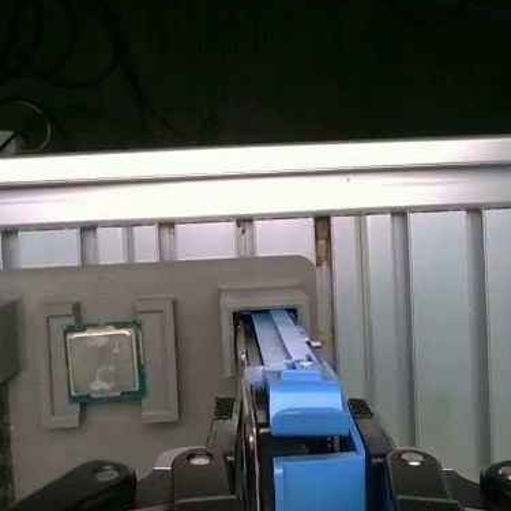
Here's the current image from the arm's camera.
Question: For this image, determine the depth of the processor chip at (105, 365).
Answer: 0.253 m

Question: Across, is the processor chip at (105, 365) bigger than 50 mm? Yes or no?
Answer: No

